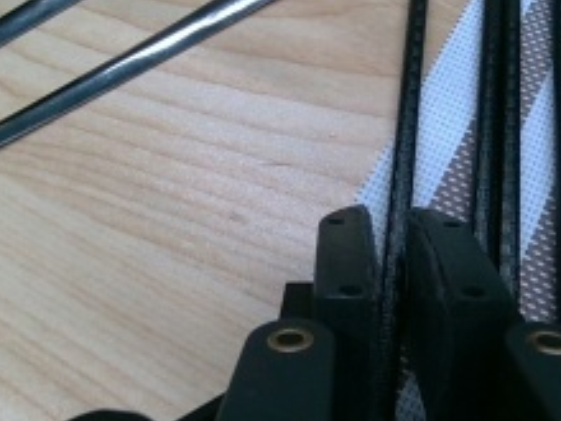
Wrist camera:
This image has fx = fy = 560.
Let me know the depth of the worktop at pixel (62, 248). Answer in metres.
Around 0.122 metres.
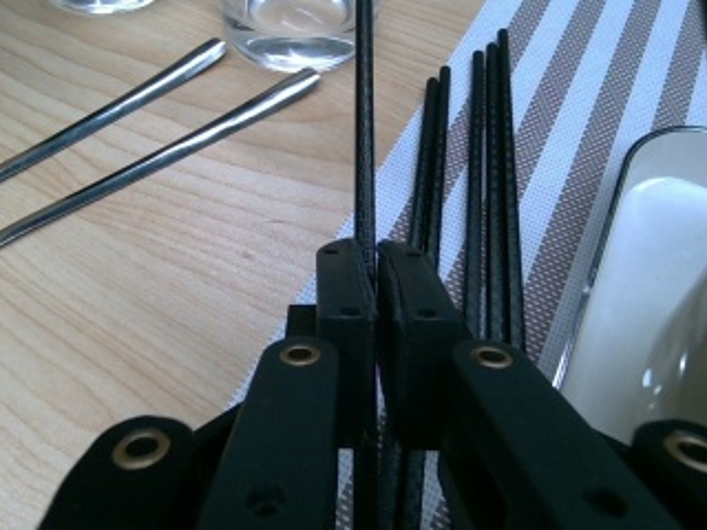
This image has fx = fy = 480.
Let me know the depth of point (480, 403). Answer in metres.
Around 0.064 metres.
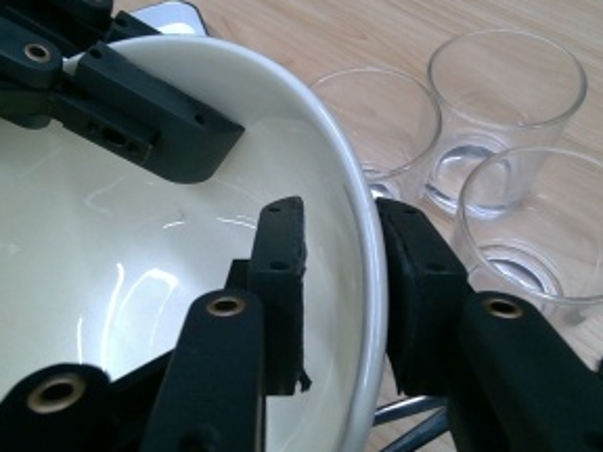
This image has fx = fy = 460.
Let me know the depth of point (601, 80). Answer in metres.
Around 0.324 metres.
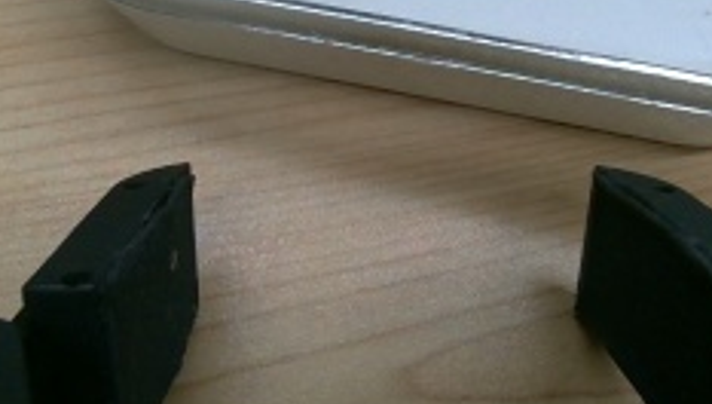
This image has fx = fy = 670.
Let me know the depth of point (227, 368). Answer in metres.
Around 0.102 metres.
